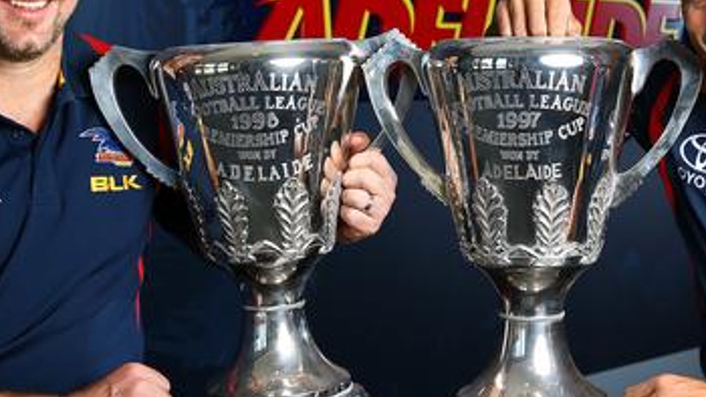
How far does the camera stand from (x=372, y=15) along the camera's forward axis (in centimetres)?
325

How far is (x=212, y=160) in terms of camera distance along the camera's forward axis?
1820 mm

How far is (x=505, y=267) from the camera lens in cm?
176

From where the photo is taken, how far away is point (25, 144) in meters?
1.88

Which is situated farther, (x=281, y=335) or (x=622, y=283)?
(x=622, y=283)

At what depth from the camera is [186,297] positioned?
2.93 metres

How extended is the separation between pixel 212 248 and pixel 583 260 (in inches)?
19.7

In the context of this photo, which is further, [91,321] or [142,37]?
[142,37]

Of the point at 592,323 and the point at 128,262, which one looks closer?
the point at 128,262

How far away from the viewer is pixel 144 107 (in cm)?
202

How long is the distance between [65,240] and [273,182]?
29cm

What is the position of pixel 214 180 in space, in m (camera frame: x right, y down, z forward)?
(-0.18, -0.02, 1.83)

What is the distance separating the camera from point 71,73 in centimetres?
197

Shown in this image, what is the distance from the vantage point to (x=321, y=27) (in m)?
3.13

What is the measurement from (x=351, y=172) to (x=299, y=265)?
0.47 ft

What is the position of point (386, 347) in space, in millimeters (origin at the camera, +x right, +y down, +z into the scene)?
(81, 363, 3367)

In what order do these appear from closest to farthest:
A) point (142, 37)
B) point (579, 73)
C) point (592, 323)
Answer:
point (579, 73) < point (142, 37) < point (592, 323)

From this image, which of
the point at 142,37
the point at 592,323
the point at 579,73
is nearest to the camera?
the point at 579,73

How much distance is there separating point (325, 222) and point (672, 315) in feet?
8.62

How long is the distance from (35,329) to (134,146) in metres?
0.28

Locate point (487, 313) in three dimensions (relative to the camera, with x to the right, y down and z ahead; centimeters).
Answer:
(35, 30, 364)

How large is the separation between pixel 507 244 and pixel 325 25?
4.87 ft

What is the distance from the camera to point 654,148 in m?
1.78
